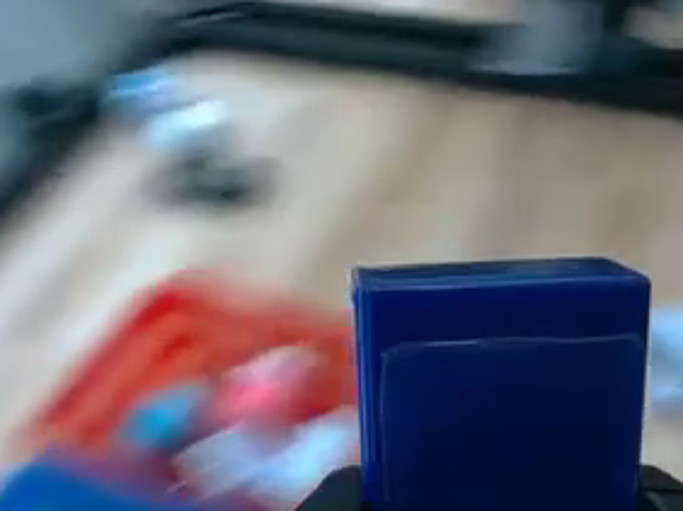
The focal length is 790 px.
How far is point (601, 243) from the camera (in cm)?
51.3
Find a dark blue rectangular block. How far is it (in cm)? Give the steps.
Position in the image: (497, 342)
Opposite edges: (370, 506), (636, 495)
Size in pixels = √((636 − 370)² + (506 − 495)²) = 266 px
Real size ≈ 3.2 cm
Depth = focal length × real size ÷ size in pixels = 790 × 3.2 ÷ 266 = 9.5 cm
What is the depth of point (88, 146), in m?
0.595
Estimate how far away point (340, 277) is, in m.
0.497
